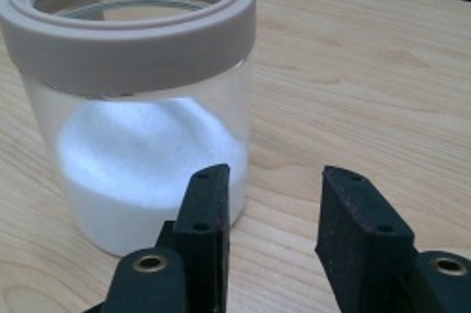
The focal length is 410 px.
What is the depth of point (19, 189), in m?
0.19
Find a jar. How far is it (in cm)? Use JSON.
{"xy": [127, 31], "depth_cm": 10.3}
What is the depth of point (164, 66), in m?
0.11
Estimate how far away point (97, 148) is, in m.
0.13
